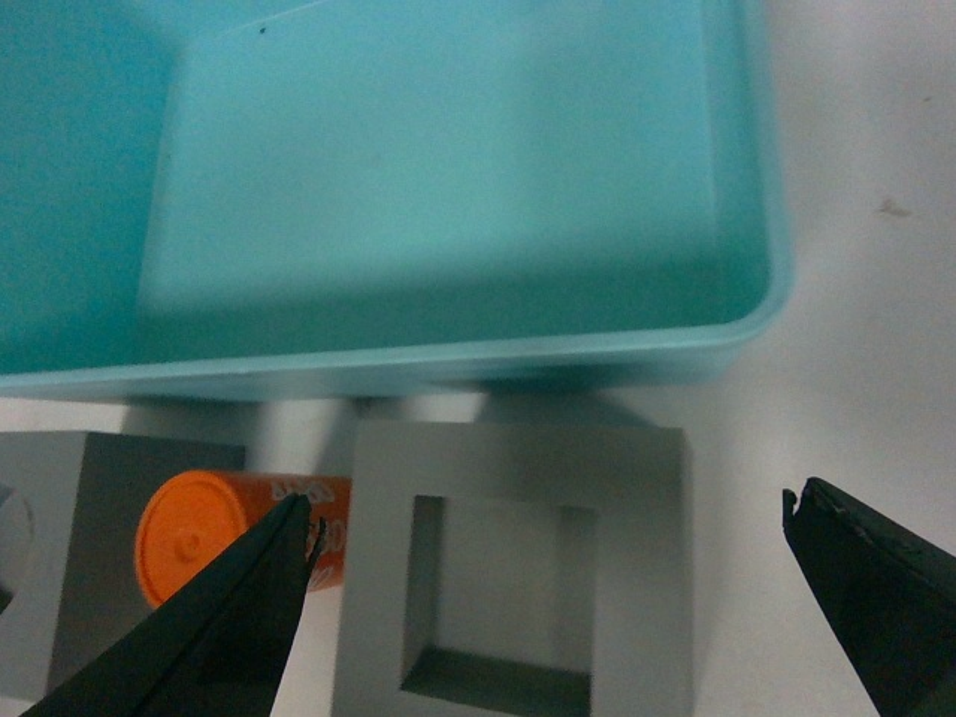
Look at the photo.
Prompt: I need to point straight at the orange cylinder @ (200,508). How much left/right, how much up/down in centimeters?
Response: 10 to the left, 6 down

Prompt: How far forward until the jaws are level with the orange cylinder @ (200,508) in centimeters? Digits only.
Response: 6

